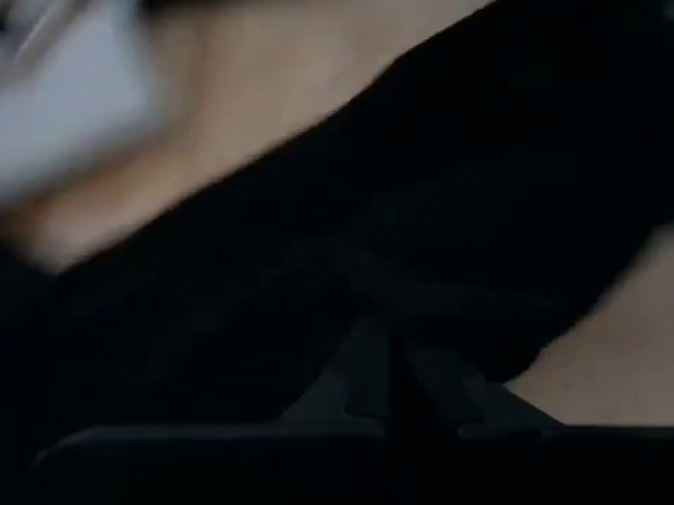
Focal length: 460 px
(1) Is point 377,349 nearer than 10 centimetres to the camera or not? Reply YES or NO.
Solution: YES
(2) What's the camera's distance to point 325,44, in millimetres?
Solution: The camera is 413 millimetres from point 325,44.
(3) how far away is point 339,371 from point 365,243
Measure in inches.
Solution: 8.5 inches
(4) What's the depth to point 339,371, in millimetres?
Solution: Looks like 73 millimetres.
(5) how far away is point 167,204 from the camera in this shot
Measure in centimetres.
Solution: Somewhere near 34.4 centimetres.
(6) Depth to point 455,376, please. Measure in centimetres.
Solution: About 7.1 centimetres.
